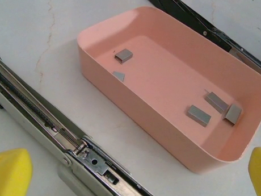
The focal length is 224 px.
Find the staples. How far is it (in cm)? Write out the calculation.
Pixel: (198, 116)
Endpoints: (188, 108), (208, 121)
Size in pixels = sqrt((208 - 188)^2 + (121 - 108)^2) = 24 px
Real size ≈ 2.3 cm
Depth = focal length * real size / size in pixels = 224 * 2.3 / 24 = 21.5 cm
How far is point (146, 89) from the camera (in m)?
0.246
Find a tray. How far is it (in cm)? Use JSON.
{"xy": [142, 107], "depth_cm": 18.7}
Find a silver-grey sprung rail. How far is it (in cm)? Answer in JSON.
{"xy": [29, 102], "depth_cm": 17.6}
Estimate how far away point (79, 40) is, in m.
0.218
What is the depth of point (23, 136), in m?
0.182
